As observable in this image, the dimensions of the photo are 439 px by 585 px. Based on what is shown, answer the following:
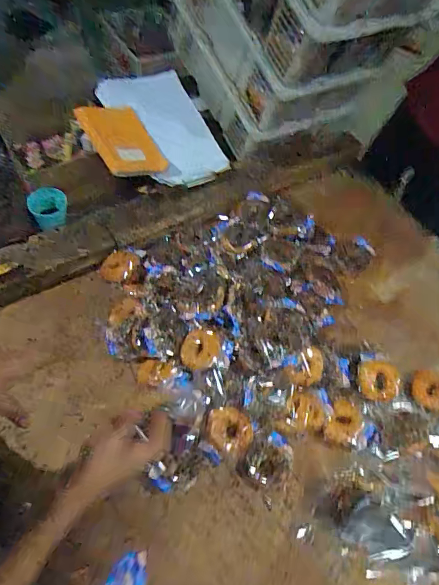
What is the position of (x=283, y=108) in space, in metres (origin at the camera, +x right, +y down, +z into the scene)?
(0.157, -0.451, 1.073)

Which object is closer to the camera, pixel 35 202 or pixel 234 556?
pixel 234 556

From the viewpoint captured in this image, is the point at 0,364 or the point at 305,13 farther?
the point at 0,364

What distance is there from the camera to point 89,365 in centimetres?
90.3

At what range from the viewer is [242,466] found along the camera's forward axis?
2.703 feet

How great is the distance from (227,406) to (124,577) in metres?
0.328

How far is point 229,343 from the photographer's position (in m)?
0.885

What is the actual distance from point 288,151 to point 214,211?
317 millimetres

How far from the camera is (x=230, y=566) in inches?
29.58

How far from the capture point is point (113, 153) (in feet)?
3.463

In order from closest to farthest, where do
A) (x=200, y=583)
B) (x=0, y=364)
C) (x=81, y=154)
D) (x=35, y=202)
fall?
1. (x=200, y=583)
2. (x=0, y=364)
3. (x=35, y=202)
4. (x=81, y=154)

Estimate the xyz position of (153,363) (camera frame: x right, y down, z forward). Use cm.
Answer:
(-13.4, 14.3, 88.2)

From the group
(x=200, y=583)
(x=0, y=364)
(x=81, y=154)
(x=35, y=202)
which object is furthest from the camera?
(x=81, y=154)

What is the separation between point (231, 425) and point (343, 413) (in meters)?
0.227

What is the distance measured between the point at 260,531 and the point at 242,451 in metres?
0.138

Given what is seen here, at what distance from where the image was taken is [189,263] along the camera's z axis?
1.041 m

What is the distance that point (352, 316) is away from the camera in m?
1.022

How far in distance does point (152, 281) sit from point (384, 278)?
1.855 ft

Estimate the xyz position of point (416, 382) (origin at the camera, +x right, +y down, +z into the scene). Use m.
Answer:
(0.428, 0.195, 0.949)

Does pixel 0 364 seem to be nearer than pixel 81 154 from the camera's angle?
Yes

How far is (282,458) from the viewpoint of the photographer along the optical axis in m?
0.830

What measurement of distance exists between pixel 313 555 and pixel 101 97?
3.807ft

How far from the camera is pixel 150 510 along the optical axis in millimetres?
785
